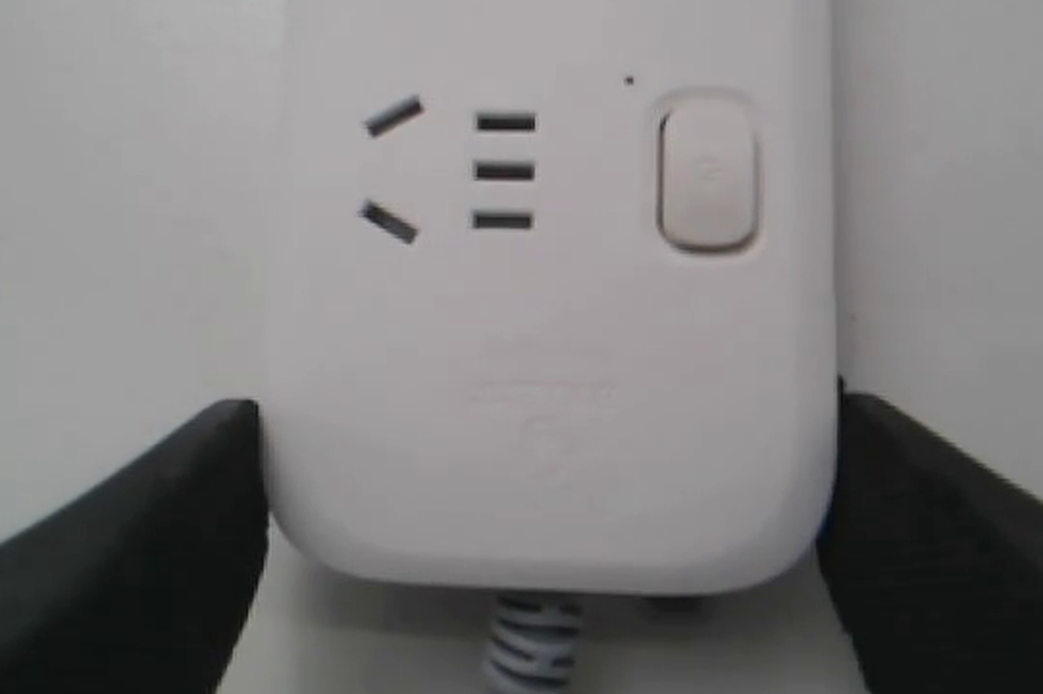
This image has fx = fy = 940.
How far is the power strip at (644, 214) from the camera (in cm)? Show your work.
Physical size ≈ 6.6 cm
Endpoints: (295, 214), (834, 214)
Size in pixels = 834 - 295 = 539 px
Depth = focal length · physical size / size in pixels = 940 · 6.6 / 539 = 11.5 cm
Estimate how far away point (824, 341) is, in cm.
11.2
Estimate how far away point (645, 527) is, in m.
0.11
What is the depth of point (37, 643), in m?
0.07
